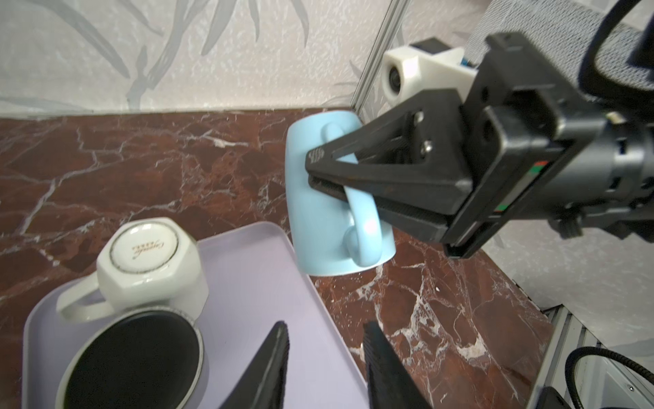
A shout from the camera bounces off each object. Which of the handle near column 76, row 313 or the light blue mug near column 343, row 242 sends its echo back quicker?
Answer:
the light blue mug
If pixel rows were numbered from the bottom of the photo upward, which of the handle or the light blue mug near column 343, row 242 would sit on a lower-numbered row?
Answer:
the handle
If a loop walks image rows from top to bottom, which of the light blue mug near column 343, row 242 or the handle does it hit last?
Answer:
the handle
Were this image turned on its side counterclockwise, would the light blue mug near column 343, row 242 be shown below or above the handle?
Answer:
above
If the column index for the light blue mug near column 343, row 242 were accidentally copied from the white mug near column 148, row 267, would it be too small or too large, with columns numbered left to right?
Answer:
too small
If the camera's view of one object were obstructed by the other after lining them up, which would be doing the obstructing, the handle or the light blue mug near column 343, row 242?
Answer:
the light blue mug
